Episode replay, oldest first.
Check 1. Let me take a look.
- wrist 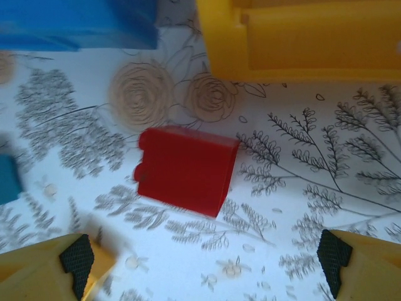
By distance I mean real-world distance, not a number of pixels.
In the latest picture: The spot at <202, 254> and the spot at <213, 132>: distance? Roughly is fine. ~3 inches
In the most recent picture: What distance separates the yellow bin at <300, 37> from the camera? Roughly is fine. ~3 inches
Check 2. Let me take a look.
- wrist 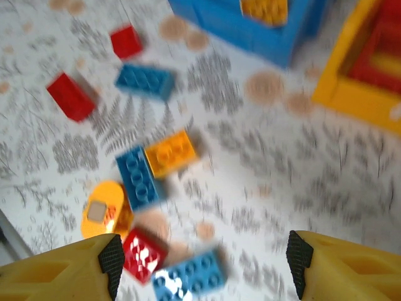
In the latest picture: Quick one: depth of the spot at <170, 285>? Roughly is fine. ~9 inches
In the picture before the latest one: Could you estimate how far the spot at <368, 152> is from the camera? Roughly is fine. ~4 inches
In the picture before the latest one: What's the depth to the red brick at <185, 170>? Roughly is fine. ~4 inches
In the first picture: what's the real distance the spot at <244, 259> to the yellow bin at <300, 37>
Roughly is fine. ~5 inches
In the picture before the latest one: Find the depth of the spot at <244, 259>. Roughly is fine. ~5 inches
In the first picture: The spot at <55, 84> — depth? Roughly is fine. ~6 inches
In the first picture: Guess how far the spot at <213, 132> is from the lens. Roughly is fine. ~5 inches
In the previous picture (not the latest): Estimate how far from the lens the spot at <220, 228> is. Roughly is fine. ~5 inches
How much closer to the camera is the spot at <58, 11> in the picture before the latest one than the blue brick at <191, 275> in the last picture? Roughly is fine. 5 inches
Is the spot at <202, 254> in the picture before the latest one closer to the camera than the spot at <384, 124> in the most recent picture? yes
